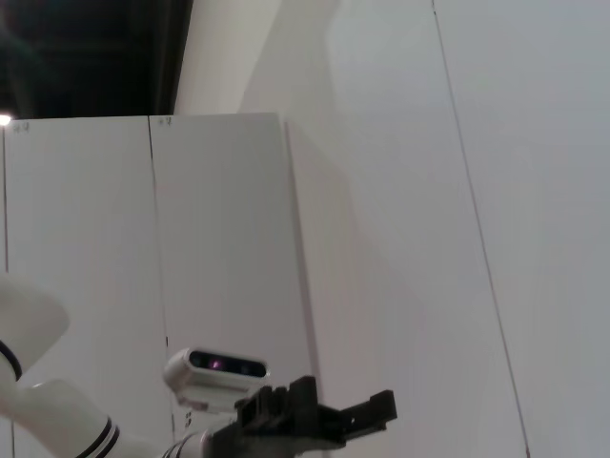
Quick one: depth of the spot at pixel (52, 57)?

3.82 m.

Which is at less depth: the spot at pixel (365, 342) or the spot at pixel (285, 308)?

The spot at pixel (365, 342).

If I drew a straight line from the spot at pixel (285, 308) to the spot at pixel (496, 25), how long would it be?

0.92 m.

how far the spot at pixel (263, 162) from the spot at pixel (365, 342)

0.59 m.

